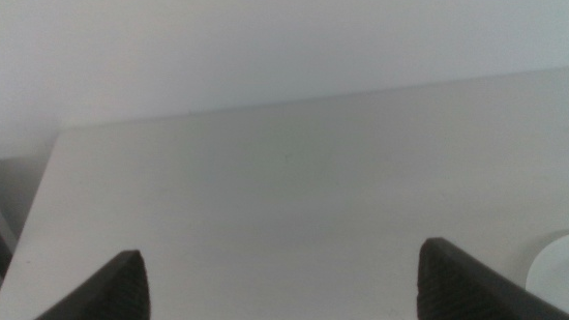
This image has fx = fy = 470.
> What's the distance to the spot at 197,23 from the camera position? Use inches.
around 22.6 in
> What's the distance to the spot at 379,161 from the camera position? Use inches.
around 21.7 in
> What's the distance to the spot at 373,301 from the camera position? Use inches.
around 15.8 in
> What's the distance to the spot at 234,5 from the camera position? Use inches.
around 22.4 in
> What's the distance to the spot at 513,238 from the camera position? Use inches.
around 17.8 in
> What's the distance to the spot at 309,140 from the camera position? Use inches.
around 23.3 in
